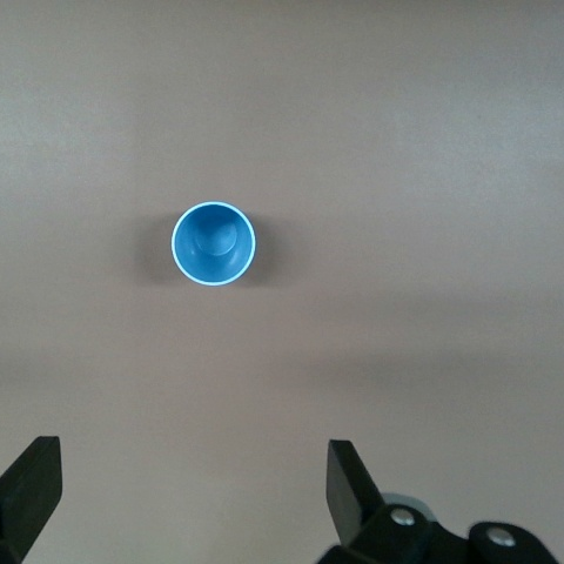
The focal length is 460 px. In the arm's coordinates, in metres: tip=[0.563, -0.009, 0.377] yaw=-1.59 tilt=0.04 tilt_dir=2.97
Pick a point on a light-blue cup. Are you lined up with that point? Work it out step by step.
Light-blue cup: at (214, 241)
Where the gripper would land: (218, 284)
Offset right in the picture ≈ -0.003 m
Offset up in the picture ≈ 0.052 m
Picture right, in the arm's axes = (cos(yaw), sin(yaw)) = (cos(-1.59), sin(-1.59)) = (-0.019, -1.000)
Picture up, in the arm's axes = (-sin(yaw), cos(yaw)) = (1.000, -0.019)
Move = offset right × picture right + offset up × picture up = -0.003 × (-0.019, -1.000) + 0.052 × (1.000, -0.019) = (0.052, 0.002) m
Goal = tip + move = (0.563, -0.009) + (0.052, 0.002) = (0.615, -0.007) m
Distance to move = √(0.052² + 0.002²) = 0.052 m
Lined up (within 0.02 m)? 0.052 ≥ 0.02, so no
